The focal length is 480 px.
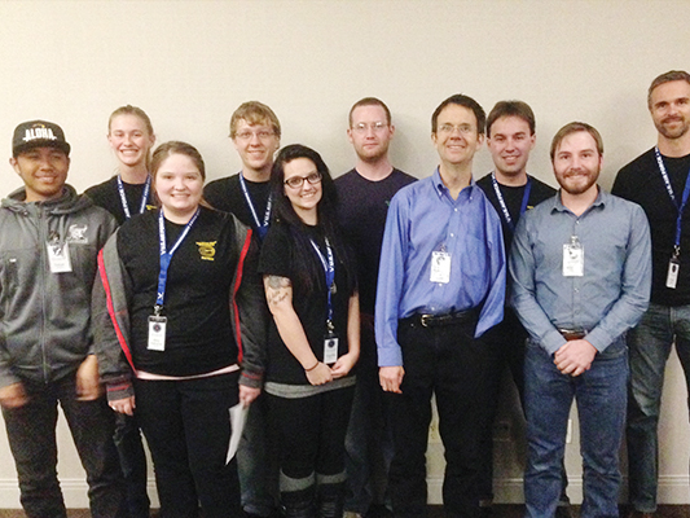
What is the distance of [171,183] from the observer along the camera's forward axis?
1.90m

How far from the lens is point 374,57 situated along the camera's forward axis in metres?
2.60

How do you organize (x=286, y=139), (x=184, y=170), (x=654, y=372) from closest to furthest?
(x=184, y=170)
(x=654, y=372)
(x=286, y=139)

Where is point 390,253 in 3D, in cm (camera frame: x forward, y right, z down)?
(199, 19, -2)

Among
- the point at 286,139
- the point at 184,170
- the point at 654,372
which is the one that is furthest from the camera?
the point at 286,139

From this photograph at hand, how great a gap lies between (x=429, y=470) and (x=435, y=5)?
2.58m

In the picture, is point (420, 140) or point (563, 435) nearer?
point (563, 435)

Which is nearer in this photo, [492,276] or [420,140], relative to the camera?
[492,276]

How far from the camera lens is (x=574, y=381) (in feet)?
6.71

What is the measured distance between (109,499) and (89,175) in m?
1.68

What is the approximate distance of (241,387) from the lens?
200 centimetres

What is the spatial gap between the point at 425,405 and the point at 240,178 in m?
1.40

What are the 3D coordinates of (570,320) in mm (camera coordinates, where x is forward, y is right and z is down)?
(1974, 941, 257)

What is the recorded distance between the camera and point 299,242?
6.39 ft

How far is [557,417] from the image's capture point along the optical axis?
2.06 meters

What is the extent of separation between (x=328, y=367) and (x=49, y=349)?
3.81 feet

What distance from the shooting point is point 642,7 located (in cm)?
250

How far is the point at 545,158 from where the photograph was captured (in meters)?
2.62

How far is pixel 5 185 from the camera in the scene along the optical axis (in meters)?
2.73

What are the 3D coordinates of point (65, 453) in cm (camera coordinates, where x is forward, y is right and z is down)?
(282, -160, 112)

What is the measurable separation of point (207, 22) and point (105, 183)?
3.33 feet

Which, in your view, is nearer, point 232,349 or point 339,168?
point 232,349

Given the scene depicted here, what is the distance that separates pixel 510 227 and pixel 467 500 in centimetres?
124
